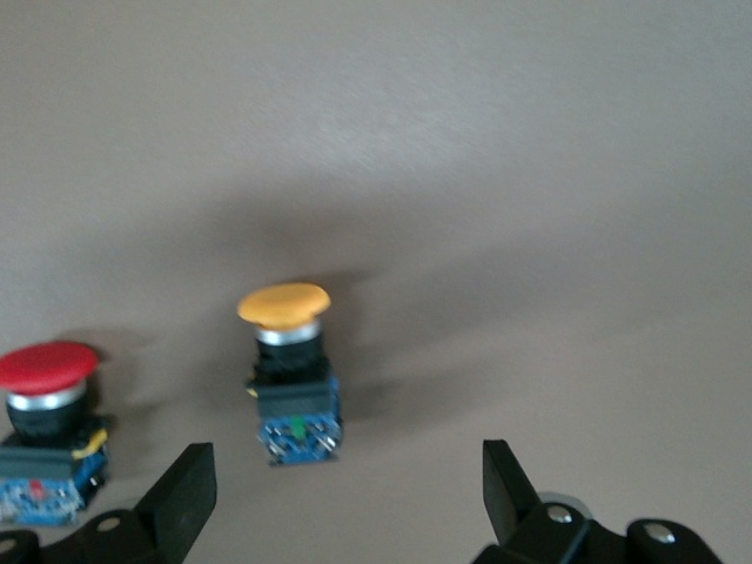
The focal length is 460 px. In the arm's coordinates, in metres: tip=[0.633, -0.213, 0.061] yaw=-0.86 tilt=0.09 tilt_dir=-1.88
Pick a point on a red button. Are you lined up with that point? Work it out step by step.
Red button: at (45, 411)
Spot straight below the gripper: (349, 376)
Offset right in the image ≈ -0.132 m
Offset up in the image ≈ -0.001 m
Image right, in the arm's axes = (cos(yaw), sin(yaw)) = (cos(-0.86), sin(-0.86)) = (0.652, -0.758)
Image up, in the arm's axes = (-sin(yaw), cos(yaw)) = (0.758, 0.652)
Move = offset right × image right + offset up × image up = -0.132 × (0.652, -0.758) + (-0.001) × (0.758, 0.652) = (-0.087, 0.099) m
Target = tip + move = (0.633, -0.213) + (-0.087, 0.099) = (0.546, -0.114) m
Distance to move = √((-0.087)² + 0.099²) = 0.132 m
Lined up (within 0.02 m)? 0.132 ≥ 0.02, so no
